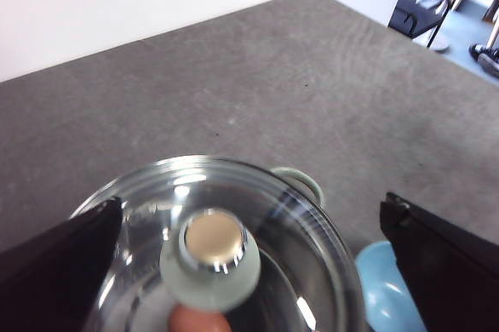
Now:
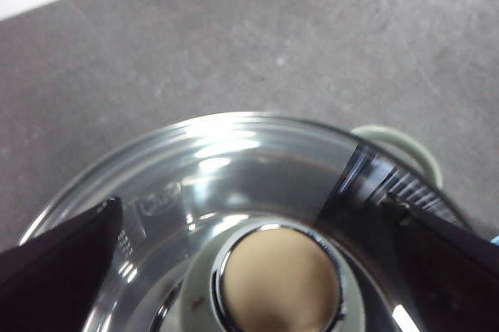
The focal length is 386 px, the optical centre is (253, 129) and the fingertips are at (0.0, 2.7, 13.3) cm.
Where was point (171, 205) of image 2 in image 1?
[148, 217]
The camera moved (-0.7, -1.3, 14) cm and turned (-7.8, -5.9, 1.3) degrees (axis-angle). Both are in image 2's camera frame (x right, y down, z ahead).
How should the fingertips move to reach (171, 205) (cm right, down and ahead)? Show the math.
Same point in image 1: (148, 217)
Lens distortion: small
With the camera's turn undone = (148, 217) rotated by (7.8, 5.9, -1.3) degrees = (193, 164)
Disparity in y = 164 - 205 = -41 px
Pixels from centre = 164 - 129 = 35 px
Depth = (focal length * move down - pixels from centre * move ahead) / disparity = (386 * (-1.3) - 35 * 14) / (-41) = (-501.8 - 490) / (-41) = -991.8 / (-41) = 24.2 cm
Right of the camera = (x - centre x) * depth / focal length = (171 - 253) * 24.2 / 386 = -5.1 cm
Down from the camera = (y - centre y) * depth / focal length = (205 - 129) * 24.2 / 386 = 4.8 cm
From the fingertips = (right, down, depth) - fingertips = (-5.1, 4.8, 24.2) - (0.0, 2.7, 13.3) = (-5.1, 2.1, 10.9) cm
Is that point where the fingertips would close? no
